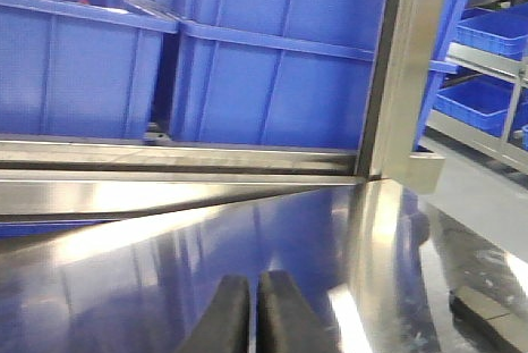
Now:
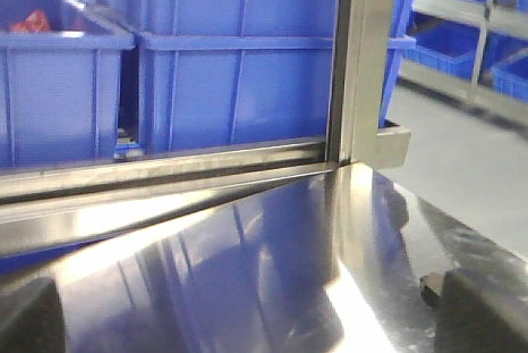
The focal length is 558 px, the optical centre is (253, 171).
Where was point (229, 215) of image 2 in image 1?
[249, 211]
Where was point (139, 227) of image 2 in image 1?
[159, 212]
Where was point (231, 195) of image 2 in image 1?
[255, 194]
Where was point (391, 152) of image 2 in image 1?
[422, 176]
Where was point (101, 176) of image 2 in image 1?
[128, 156]
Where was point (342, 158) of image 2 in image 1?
[373, 173]
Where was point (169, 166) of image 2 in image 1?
[197, 157]
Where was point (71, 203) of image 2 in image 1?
[95, 177]
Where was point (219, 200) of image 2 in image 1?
[242, 196]
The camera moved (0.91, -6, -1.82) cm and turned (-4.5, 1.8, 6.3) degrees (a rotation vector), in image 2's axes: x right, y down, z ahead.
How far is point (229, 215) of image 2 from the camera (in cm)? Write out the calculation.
In image 1: (249, 211)
Lens distortion: small
With the camera's turn undone = (249, 211) rotated by (4.5, -1.8, -6.3) degrees = (234, 168)
Disparity in y = 168 - 215 = -47 px
Pixels from centre = 168 - 171 = -3 px
Depth = (focal length × move down - pixels from centre × move ahead) / disparity = (558 × (-6) - (-3) × (-1.82)) / (-47) = (-3348 - 5.46) / (-47) = -3353.46 / (-47) = 71.4 cm
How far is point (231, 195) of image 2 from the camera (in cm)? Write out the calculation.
In image 1: (255, 194)
Lens distortion: small
With the camera's turn undone = (255, 194) rotated by (4.5, -1.8, -6.3) degrees = (238, 151)
Disparity in y = 151 - 195 = -44 px
Pixels from centre = 151 - 171 = -20 px
Depth = (focal length × move down - pixels from centre × move ahead) / disparity = (558 × (-6) - (-20) × (-1.82)) / (-44) = (-3348 - 36.4) / (-44) = -3384.4 / (-44) = 76.9 cm
